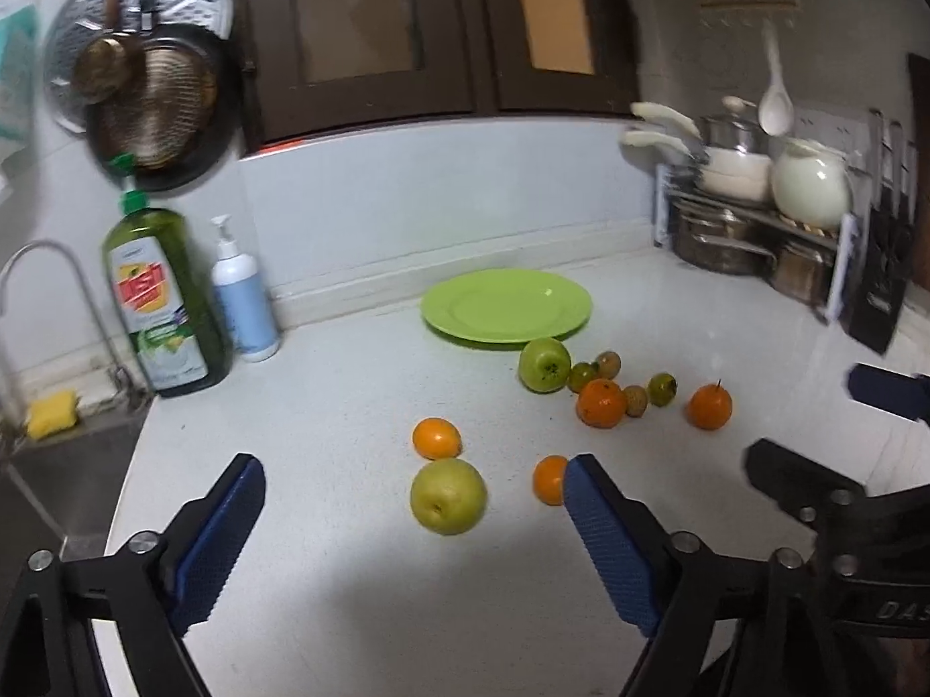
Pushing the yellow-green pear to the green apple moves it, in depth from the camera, farther
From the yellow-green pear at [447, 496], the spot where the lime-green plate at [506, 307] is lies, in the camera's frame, 4.0 in to the right, 5.6 in up and 11.7 in forward.
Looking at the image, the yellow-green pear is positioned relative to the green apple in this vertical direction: down.
